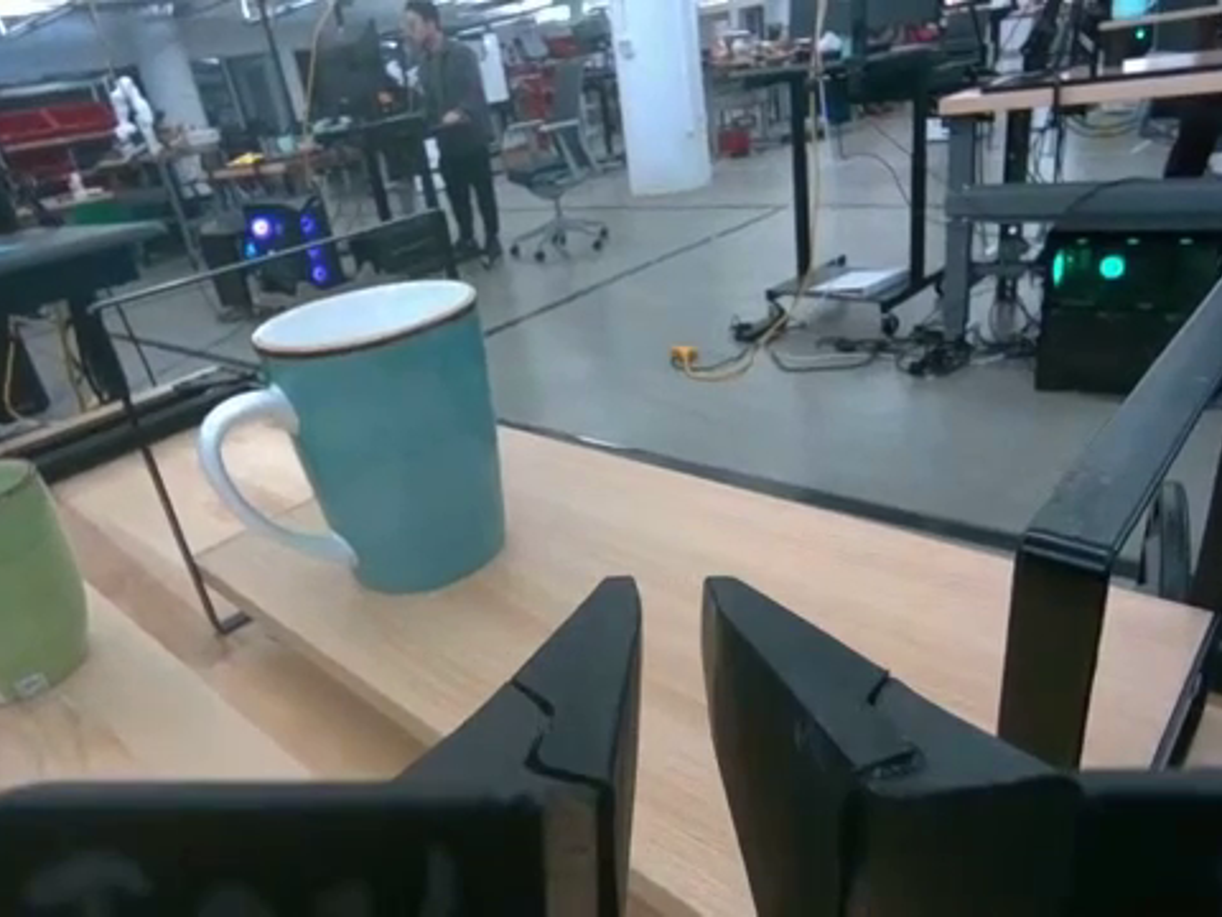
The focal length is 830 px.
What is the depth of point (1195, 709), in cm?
28.6
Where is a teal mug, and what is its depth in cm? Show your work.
Position in the image: (372, 396)
Edge pixels: (327, 299), (369, 586)
Size in the image = sqrt((369 - 327)**2 + (586 - 299)**2) = 290 px
Real size ~ 12.8 cm
Depth = focal length * real size / size in the image = 830 * 12.8 / 290 = 36.6 cm
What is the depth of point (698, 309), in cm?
358.8
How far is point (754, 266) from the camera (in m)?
3.960
